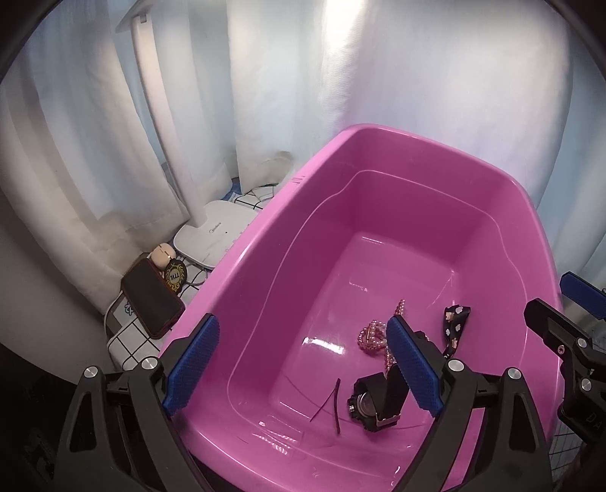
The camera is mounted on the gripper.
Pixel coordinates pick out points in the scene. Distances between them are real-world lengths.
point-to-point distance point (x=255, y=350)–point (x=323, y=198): 154 mm.
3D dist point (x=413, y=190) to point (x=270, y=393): 318 mm.
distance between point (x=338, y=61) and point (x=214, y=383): 301 mm.
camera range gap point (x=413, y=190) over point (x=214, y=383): 158 mm.
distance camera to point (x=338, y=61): 175 mm.
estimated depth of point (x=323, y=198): 225 mm.
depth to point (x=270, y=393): 232 mm.
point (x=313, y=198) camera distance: 202 mm.
